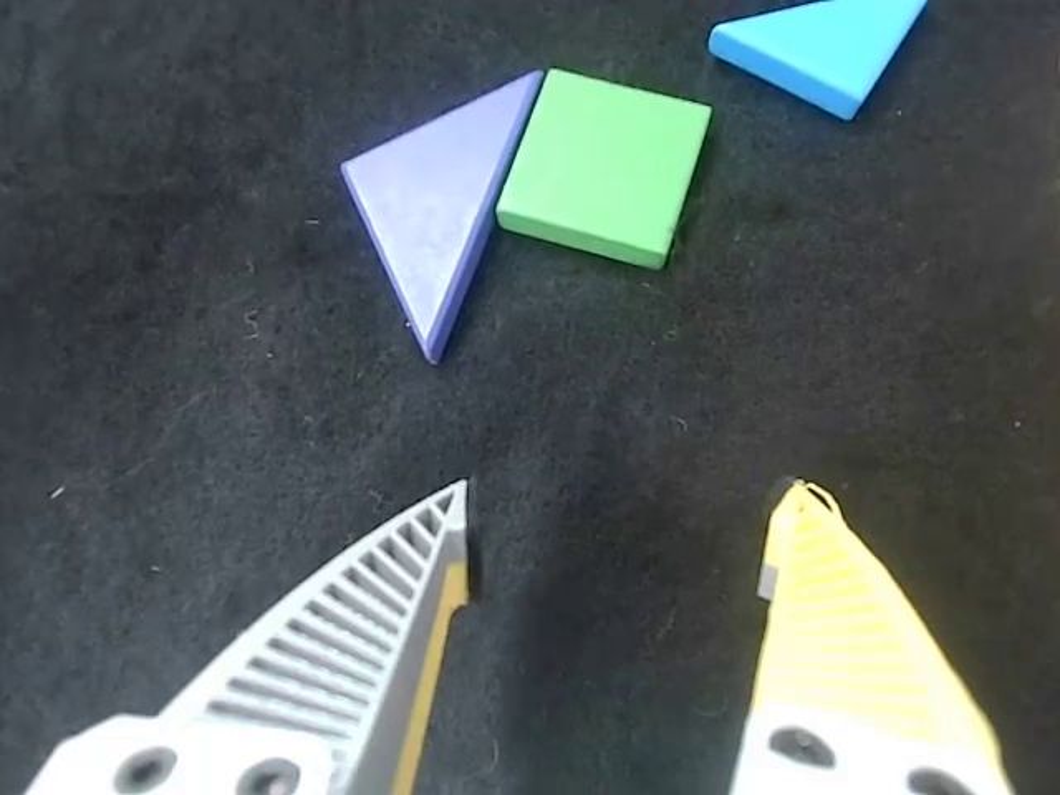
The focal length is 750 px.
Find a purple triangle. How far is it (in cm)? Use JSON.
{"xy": [424, 216], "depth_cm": 16.1}
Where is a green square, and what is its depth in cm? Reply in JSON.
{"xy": [603, 166], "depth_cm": 15.8}
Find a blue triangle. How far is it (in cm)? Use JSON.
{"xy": [828, 43], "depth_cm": 16.1}
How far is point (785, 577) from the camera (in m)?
0.107
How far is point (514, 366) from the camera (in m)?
0.161
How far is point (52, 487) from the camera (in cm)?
16.4
